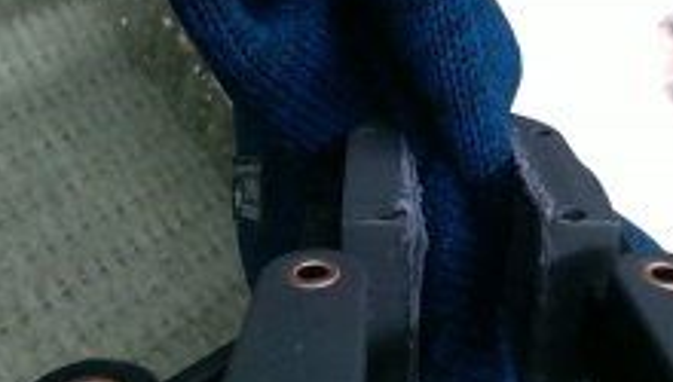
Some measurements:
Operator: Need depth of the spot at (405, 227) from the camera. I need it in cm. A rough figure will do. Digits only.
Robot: 8
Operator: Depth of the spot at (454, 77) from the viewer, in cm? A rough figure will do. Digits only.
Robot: 9
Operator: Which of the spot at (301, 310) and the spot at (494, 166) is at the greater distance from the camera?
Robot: spot at (494, 166)
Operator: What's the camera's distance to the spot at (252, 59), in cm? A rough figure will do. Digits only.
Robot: 10
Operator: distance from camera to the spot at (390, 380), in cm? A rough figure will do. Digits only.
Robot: 8
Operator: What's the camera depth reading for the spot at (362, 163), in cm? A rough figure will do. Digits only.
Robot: 9
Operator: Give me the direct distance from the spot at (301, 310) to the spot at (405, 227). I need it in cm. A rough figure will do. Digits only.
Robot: 2
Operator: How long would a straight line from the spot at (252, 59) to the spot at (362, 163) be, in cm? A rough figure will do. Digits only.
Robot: 2
